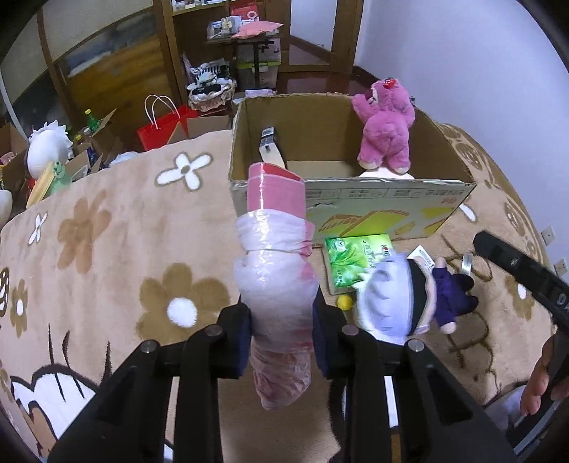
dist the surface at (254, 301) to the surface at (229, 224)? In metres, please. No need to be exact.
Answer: Roughly 0.18 m
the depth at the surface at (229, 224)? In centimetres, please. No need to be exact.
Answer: Roughly 26 cm
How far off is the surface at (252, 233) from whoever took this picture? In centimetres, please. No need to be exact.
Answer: Roughly 10 cm
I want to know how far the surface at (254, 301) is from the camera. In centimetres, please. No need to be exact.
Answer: Roughly 10 cm
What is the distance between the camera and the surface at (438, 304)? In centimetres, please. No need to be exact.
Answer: Roughly 14 cm
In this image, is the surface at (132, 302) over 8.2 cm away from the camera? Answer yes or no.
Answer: Yes
